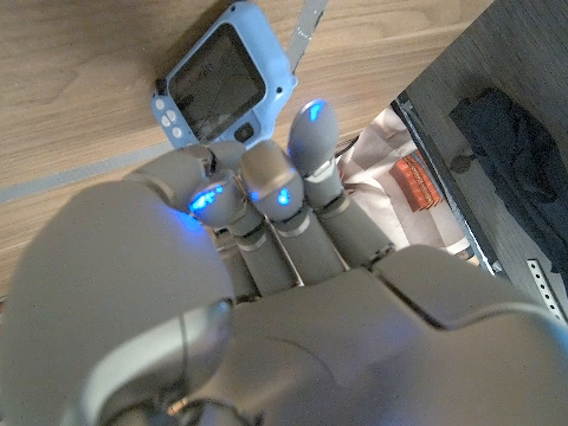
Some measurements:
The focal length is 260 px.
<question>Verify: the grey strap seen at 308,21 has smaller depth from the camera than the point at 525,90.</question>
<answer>yes</answer>
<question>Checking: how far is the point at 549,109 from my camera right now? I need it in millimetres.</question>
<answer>1482 mm</answer>
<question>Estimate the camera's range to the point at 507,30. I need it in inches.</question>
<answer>58.9 in</answer>
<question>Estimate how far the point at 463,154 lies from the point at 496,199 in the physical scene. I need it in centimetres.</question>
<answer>33.6 cm</answer>
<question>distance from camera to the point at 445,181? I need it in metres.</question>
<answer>2.135 m</answer>
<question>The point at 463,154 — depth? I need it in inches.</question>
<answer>78.5 in</answer>
